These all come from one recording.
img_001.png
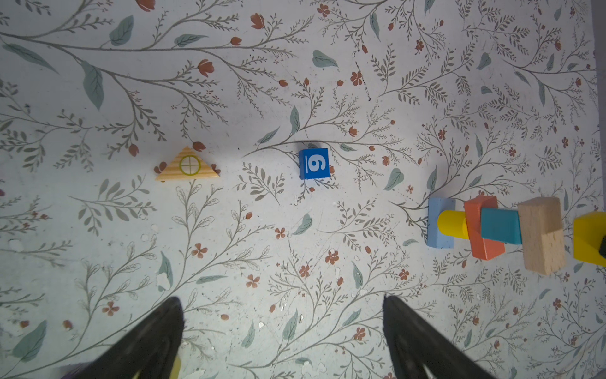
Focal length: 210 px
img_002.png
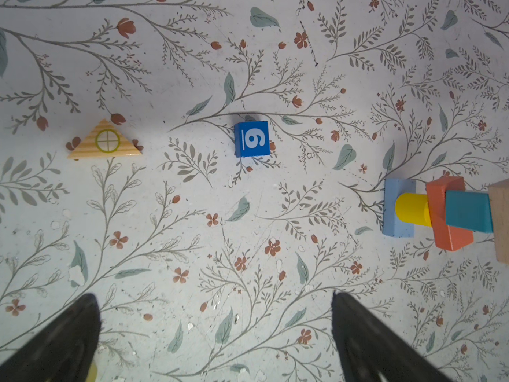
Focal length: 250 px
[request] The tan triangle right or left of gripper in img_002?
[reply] left
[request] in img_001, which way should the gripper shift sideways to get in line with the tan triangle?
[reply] left
